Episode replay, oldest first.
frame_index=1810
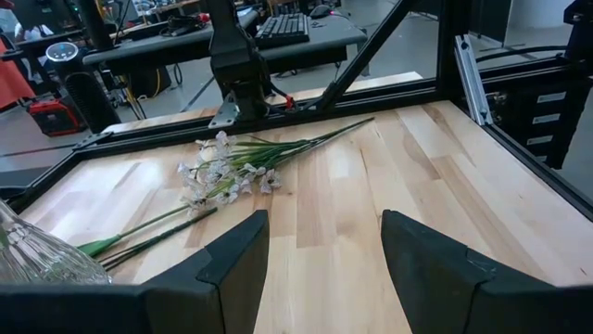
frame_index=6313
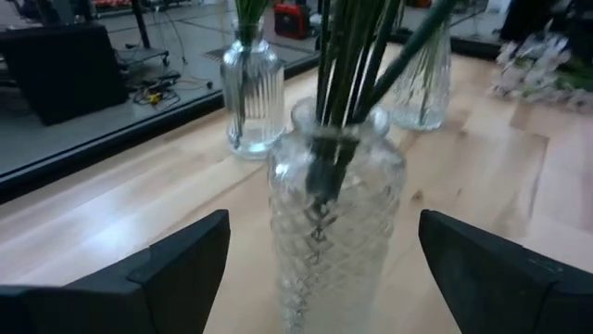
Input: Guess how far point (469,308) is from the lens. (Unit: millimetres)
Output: ~81 mm
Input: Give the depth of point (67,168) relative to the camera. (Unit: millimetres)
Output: ~290 mm
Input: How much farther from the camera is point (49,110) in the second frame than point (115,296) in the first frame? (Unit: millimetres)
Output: 2024 mm
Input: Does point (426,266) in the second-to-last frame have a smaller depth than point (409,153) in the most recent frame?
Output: Yes
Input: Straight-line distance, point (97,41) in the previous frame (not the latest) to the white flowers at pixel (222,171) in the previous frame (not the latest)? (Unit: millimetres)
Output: ~751 mm
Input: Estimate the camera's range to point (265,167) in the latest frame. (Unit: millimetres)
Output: ~305 mm
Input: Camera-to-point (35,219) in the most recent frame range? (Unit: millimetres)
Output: ~245 mm
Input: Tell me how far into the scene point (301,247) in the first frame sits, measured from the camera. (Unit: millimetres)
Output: ~312 mm
